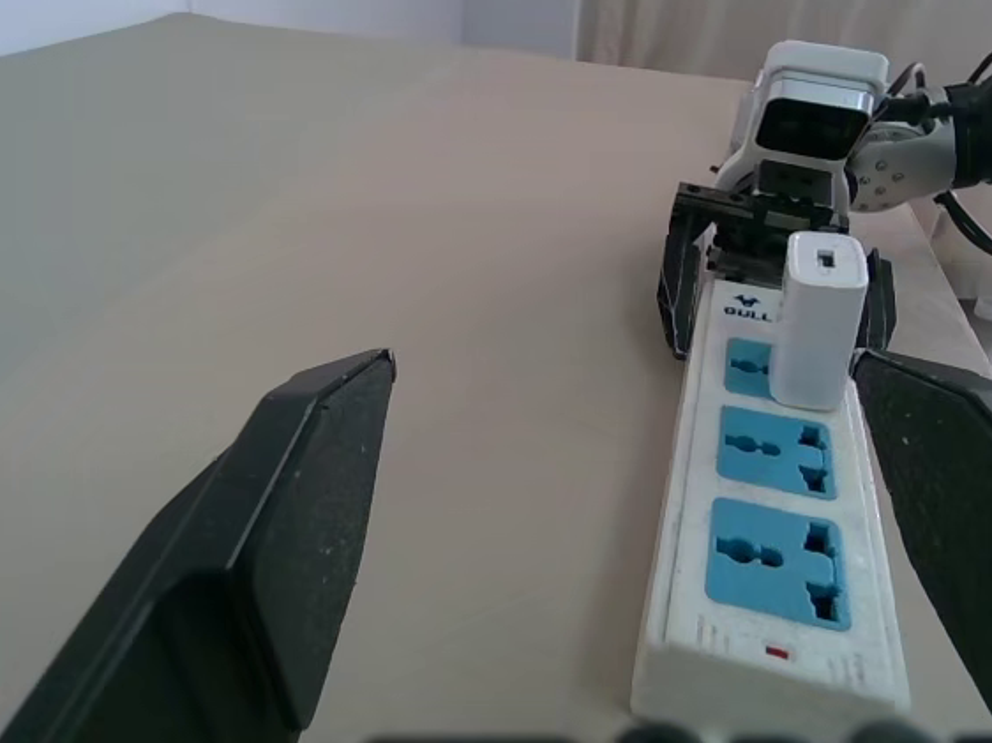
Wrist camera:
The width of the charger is 23 mm.
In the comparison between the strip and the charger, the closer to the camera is the strip.
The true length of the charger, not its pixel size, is 57 mm.
